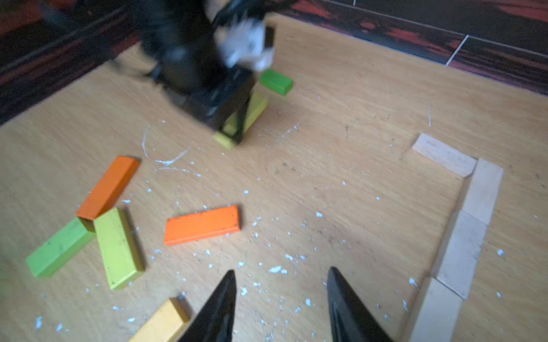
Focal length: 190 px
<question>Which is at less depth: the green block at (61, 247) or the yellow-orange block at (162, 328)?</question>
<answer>the yellow-orange block</answer>
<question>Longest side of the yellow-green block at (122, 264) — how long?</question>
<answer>8.9 cm</answer>
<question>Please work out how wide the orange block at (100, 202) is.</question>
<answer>3.4 cm</answer>
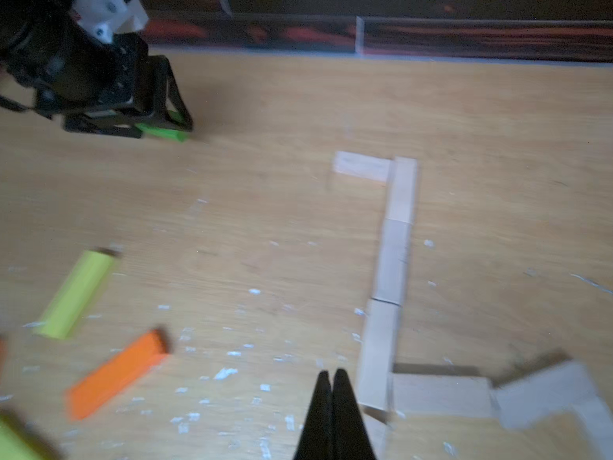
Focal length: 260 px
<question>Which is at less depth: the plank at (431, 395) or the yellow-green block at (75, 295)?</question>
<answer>the plank</answer>
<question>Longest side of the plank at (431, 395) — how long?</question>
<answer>9.2 cm</answer>
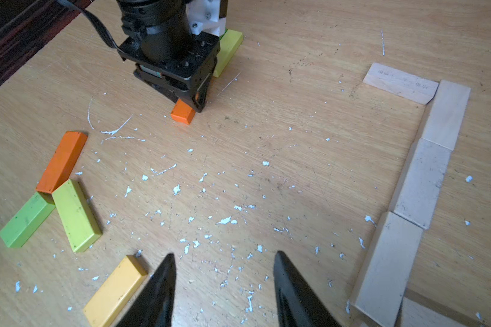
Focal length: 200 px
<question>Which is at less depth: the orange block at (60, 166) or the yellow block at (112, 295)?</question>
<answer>the yellow block</answer>
